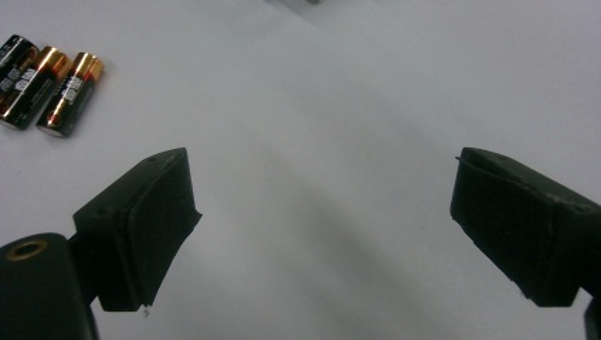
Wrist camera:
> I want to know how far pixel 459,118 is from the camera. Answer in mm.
The depth is 180 millimeters.
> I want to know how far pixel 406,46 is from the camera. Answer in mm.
The depth is 201 millimeters.
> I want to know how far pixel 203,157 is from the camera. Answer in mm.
The depth is 166 millimeters.
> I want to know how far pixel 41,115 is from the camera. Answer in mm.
The depth is 159 millimeters.
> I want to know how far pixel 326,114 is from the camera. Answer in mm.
The depth is 178 millimeters.
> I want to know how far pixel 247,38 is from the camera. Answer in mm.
The depth is 199 millimeters.
